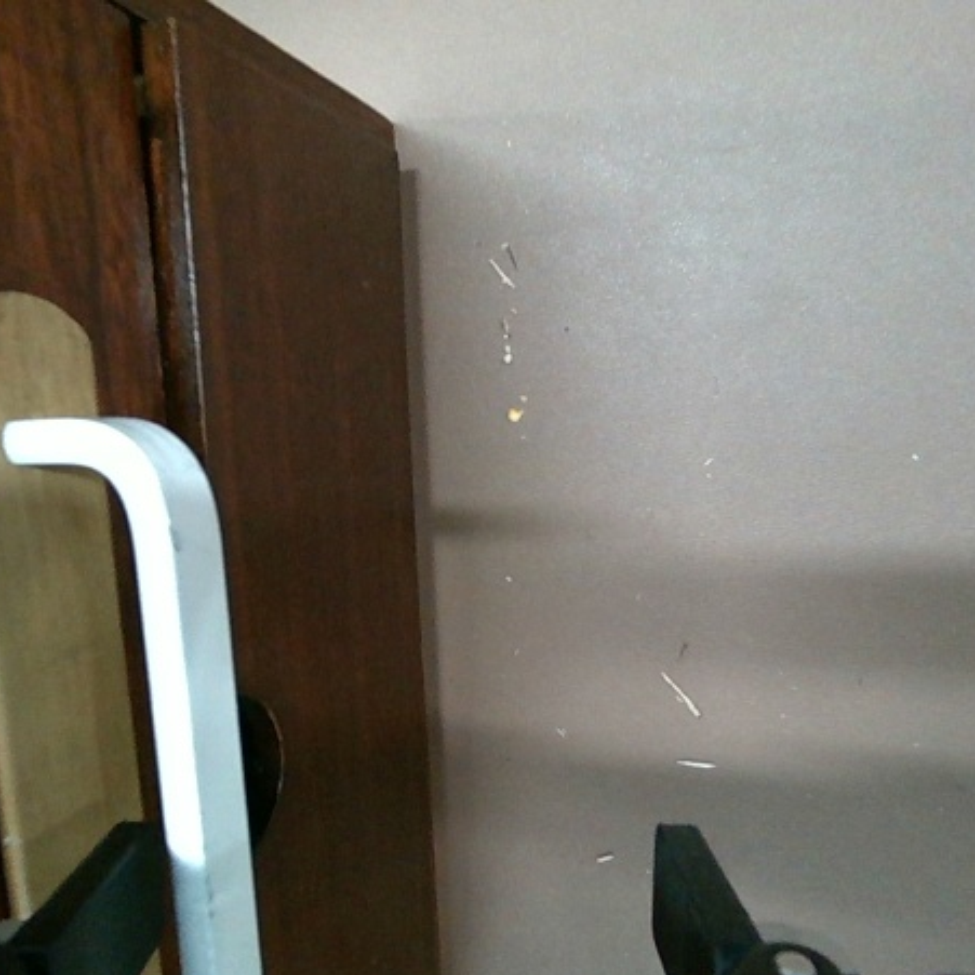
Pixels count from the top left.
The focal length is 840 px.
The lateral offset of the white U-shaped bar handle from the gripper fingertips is 36 mm left.
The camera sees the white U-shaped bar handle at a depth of 127 mm.
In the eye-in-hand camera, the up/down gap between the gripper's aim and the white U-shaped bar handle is 72 mm up.
